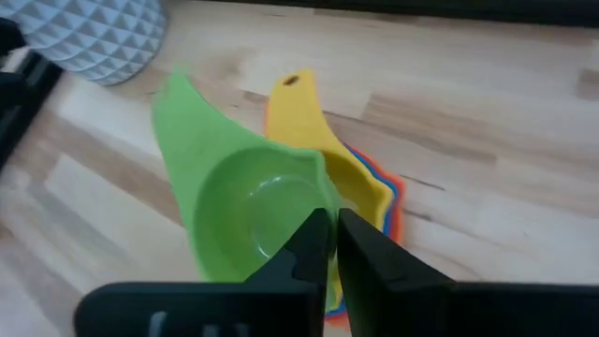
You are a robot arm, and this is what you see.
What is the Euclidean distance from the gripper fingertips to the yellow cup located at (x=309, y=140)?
It's 0.062 m.
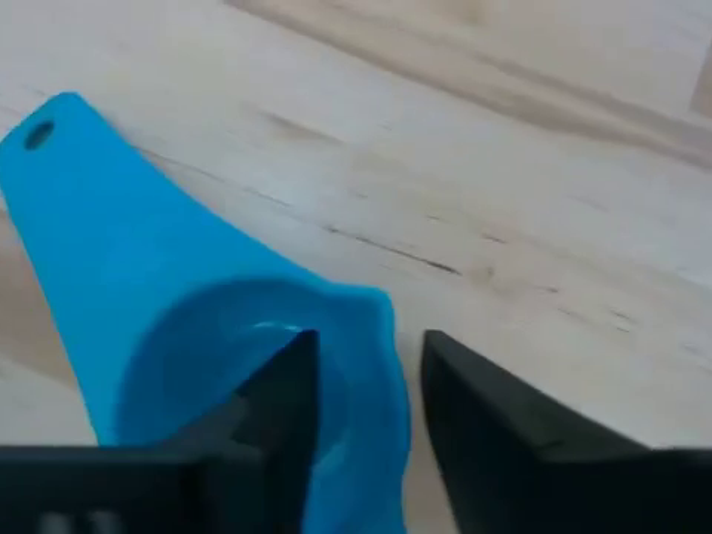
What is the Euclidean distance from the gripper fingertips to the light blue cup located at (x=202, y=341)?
It's 0.038 m.
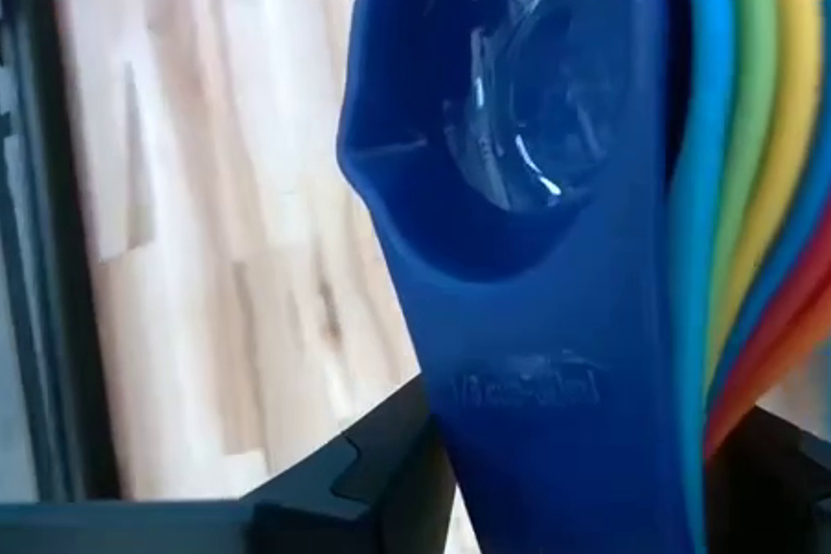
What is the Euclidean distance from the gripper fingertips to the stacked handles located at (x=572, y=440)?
It's 0.038 m.
